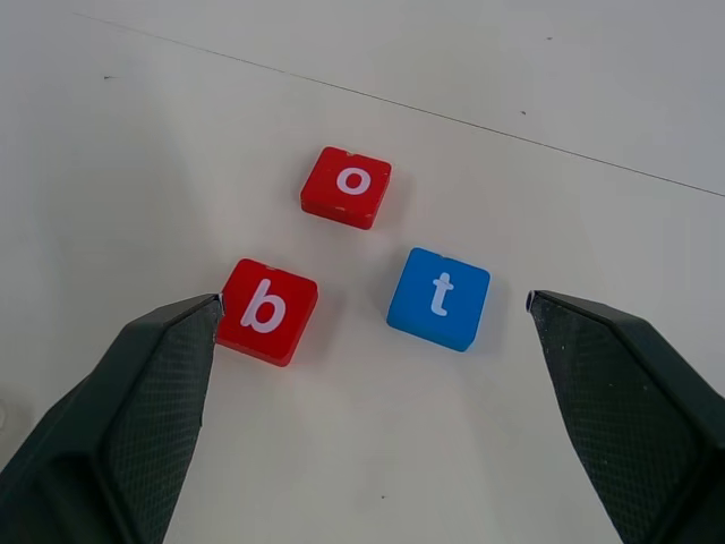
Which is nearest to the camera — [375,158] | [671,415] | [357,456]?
[671,415]

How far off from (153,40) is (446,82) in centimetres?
15.8

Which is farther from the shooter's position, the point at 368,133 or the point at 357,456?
the point at 368,133

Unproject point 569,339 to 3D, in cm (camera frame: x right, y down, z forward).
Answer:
(4.2, 1.3, 8.7)

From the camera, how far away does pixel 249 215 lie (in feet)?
0.60

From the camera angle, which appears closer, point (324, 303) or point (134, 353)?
point (134, 353)

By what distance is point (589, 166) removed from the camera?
0.20 m

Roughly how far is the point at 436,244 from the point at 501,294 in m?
0.03

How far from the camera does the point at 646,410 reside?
2.55 inches

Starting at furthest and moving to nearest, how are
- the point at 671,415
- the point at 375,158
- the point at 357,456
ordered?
the point at 375,158 → the point at 357,456 → the point at 671,415

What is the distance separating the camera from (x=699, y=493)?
58mm

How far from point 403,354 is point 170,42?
20.8cm

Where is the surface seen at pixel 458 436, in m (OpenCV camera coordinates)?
(0.032, 0.053, 0.141)

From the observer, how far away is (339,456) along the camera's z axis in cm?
13.9

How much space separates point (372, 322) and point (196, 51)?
179 millimetres

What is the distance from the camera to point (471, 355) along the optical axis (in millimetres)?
156

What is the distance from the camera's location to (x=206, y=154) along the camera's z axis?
0.20 meters

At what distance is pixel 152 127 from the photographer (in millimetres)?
208

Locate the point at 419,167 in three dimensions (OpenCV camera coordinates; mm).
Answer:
(28, -46, 199)

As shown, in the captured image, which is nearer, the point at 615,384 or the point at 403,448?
the point at 615,384

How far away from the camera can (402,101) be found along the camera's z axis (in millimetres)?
220

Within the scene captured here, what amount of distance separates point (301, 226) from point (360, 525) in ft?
0.35
